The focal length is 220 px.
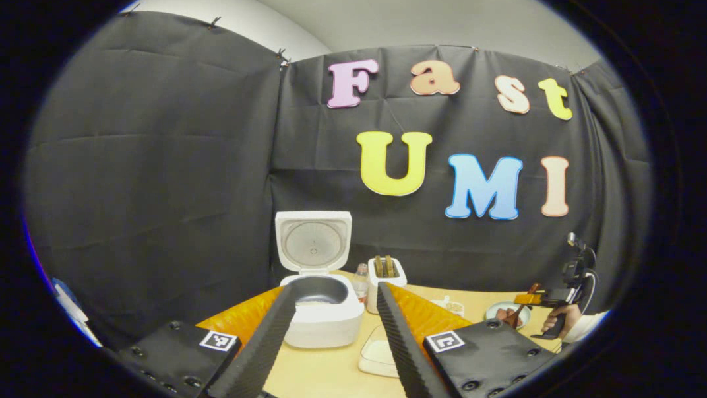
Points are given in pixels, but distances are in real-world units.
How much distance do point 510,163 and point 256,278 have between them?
1.594m

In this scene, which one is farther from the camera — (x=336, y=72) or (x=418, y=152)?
(x=336, y=72)

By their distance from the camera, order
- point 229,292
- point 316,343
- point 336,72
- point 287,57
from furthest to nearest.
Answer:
1. point 287,57
2. point 336,72
3. point 229,292
4. point 316,343

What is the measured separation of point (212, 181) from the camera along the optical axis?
2.794 ft

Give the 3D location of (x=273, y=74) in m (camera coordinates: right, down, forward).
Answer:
(-0.537, -0.969, 1.139)

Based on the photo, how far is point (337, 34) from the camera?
209.4 centimetres

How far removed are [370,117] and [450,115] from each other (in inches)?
16.49

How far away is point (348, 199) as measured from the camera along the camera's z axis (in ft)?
3.614

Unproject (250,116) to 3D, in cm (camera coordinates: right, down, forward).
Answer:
(-59.0, -53.9, 102.4)

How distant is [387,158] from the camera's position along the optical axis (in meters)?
1.020

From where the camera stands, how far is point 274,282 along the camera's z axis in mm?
1286

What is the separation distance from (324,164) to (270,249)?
717mm

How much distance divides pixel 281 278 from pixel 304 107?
4.224ft

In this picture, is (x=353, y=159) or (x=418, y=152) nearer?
(x=418, y=152)

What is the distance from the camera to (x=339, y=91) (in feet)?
3.557

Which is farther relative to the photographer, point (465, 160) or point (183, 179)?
point (465, 160)

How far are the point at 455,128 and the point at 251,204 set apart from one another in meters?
1.180

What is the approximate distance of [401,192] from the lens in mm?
998

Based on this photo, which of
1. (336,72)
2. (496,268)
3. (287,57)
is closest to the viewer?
(496,268)

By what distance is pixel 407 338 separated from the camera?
7.9 centimetres

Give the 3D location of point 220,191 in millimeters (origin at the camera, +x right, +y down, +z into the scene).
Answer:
(-661, -39, 902)

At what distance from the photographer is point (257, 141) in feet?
3.631

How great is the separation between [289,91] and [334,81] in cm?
33.7
